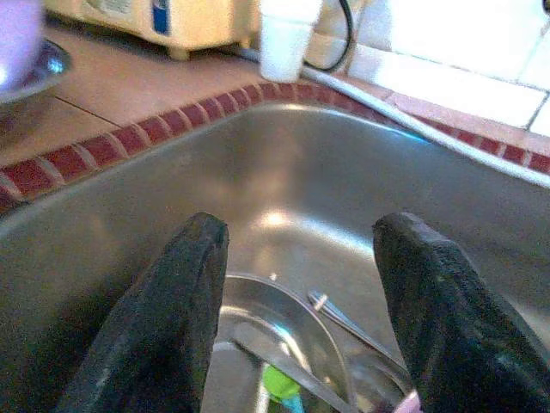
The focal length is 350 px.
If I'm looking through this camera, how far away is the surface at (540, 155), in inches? 11.0
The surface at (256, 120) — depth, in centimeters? 30.4
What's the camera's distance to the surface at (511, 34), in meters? 0.311
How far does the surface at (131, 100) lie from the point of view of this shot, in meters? 0.242
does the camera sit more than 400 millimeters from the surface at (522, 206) No.
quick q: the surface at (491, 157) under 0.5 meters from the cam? Yes.
